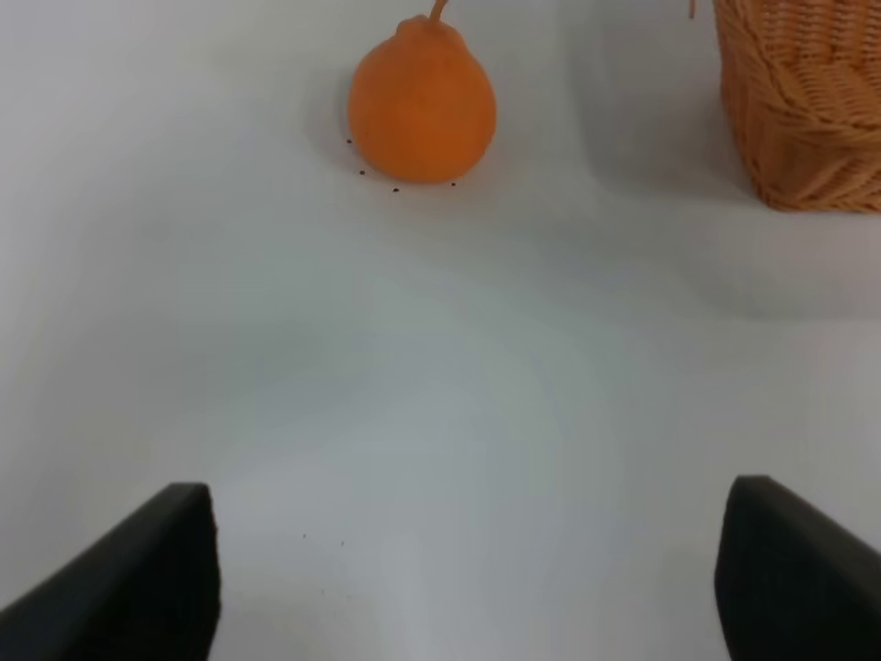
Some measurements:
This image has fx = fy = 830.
Is the robot's tool lined up with the orange, allowing 0.8 cm of error?
1. No 2. Yes
Answer:
1
Find the distance between the orange and the camera.
1. 76.7 cm 2. 44.5 cm
Answer:
2
